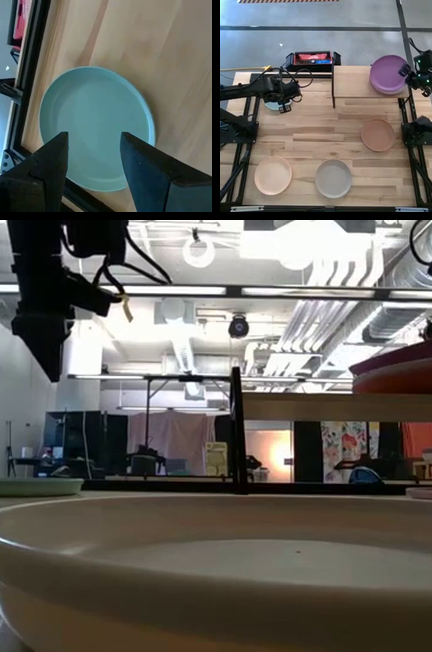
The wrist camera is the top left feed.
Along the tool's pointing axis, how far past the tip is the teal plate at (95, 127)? About 0.168 metres, forward only.
